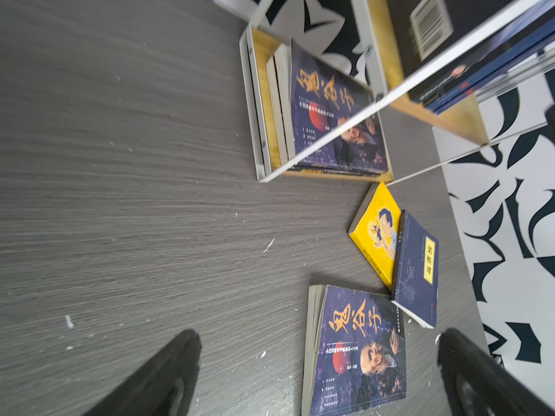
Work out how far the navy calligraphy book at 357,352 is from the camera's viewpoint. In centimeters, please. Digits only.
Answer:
35.3
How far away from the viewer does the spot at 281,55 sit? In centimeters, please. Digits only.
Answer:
32.4
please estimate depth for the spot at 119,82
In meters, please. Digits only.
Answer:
0.283
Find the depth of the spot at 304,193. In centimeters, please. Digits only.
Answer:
38.5
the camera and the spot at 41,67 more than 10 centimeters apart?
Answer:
yes
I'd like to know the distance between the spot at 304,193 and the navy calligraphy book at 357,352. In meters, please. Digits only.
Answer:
0.232
